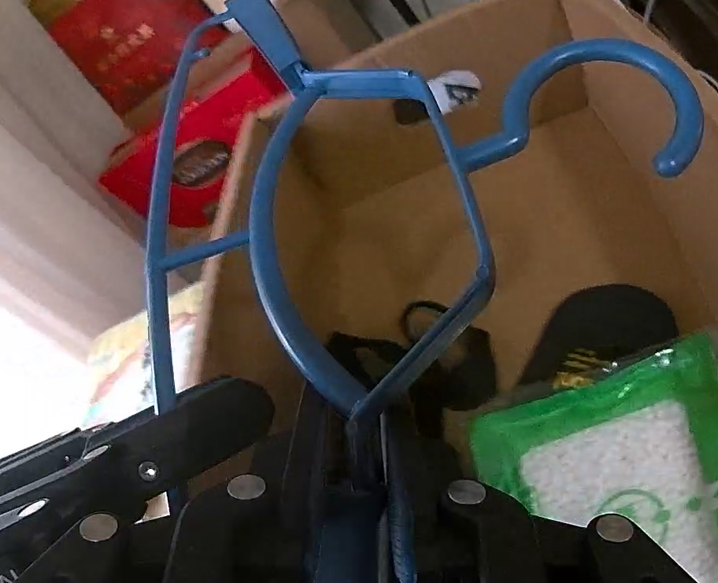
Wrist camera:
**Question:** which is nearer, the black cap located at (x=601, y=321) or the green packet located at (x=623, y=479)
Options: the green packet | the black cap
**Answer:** the green packet

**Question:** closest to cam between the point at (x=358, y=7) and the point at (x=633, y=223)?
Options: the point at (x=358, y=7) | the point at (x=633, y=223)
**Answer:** the point at (x=633, y=223)

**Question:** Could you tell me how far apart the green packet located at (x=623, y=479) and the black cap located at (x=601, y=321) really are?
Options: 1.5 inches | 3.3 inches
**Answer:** 3.3 inches

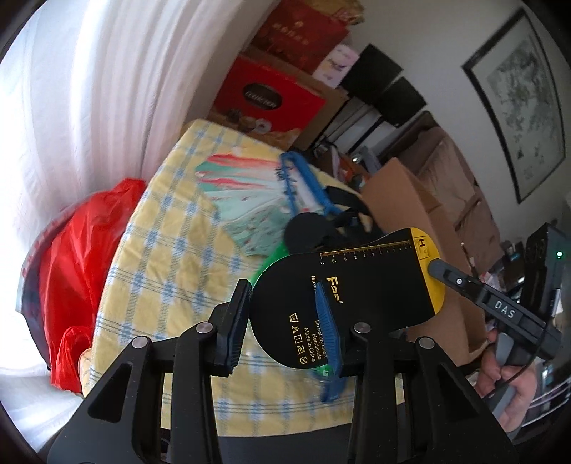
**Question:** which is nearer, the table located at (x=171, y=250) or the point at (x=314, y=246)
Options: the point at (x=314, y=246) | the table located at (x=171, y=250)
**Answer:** the table located at (x=171, y=250)

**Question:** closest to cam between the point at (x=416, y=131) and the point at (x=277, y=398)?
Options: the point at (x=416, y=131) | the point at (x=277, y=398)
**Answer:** the point at (x=277, y=398)

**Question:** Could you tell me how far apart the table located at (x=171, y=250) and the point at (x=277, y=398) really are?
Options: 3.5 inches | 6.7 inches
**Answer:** 6.7 inches

